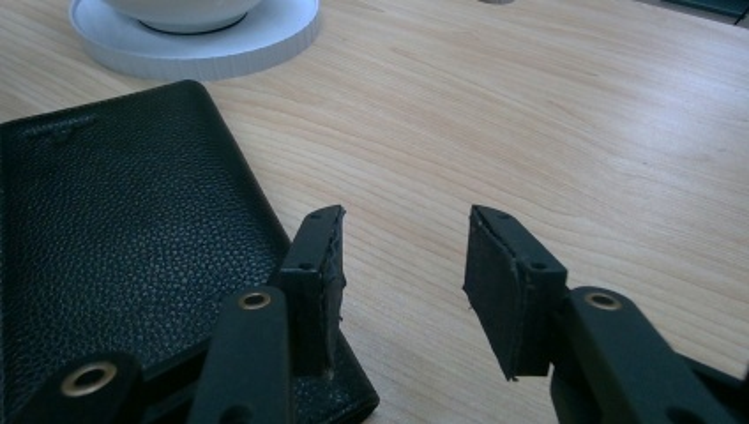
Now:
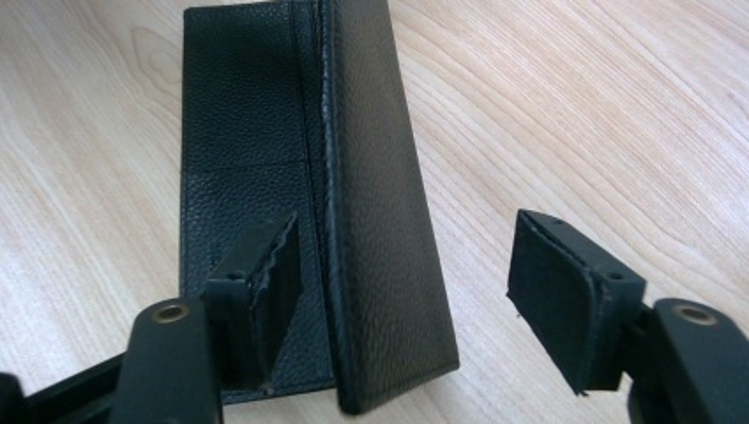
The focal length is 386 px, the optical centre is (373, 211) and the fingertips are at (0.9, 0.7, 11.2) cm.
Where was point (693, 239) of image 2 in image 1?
[577, 210]
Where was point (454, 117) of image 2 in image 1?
[332, 168]
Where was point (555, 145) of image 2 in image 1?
[432, 168]
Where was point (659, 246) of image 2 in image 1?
[554, 224]
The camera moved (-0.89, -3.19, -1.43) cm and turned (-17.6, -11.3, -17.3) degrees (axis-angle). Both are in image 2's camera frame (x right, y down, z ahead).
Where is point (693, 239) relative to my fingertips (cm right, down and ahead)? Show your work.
Match in image 1: (577, 210)
Lens distortion: small
Corrected for the turn = (577, 210) rotated by (17.6, 11.3, 17.3) degrees = (702, 166)
Disparity in y = 166 - 239 = -73 px
Pixels from centre = 166 - 211 = -45 px
Depth = (focal length * move down - pixels from centre * move ahead) / disparity = (386 * (-3.19) - (-45) * (-1.43)) / (-73) = (-1231.34 - 64.35) / (-73) = -1295.69 / (-73) = 17.7 cm
Right of the camera = (x - centre x) * depth / focal length = (693 - 373) * 17.7 / 386 = 14.7 cm
Down from the camera = (y - centre y) * depth / focal length = (239 - 211) * 17.7 / 386 = 1.3 cm
From the fingertips = (right, down, depth) - fingertips = (14.7, 1.3, 17.7) - (0.9, 0.7, 11.2) = (13.8, 0.6, 6.5) cm
Would closing now pinch that exact spot? no
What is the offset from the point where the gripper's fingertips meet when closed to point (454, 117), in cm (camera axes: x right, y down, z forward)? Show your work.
Match in image 1: (332, 168)
Lens distortion: small
Corrected for the turn = (332, 168) rotated by (17.6, 11.3, 17.3) degrees = (443, 41)
Disparity in y = 41 - 117 = -76 px
Pixels from centre = 41 - 211 = -170 px
Depth = (focal length * move down - pixels from centre * move ahead) / disparity = (386 * (-3.19) - (-170) * (-1.43)) / (-76) = (-1231.34 - 243.1) / (-76) = -1474.44 / (-76) = 19.4 cm
Right of the camera = (x - centre x) * depth / focal length = (454 - 373) * 19.4 / 386 = 4.1 cm
Down from the camera = (y - centre y) * depth / focal length = (117 - 211) * 19.4 / 386 = -4.7 cm
From the fingertips = (right, down, depth) - fingertips = (4.1, -4.7, 19.4) - (0.9, 0.7, 11.2) = (3.2, -5.4, 8.2) cm
Would closing now pinch that exact spot? no
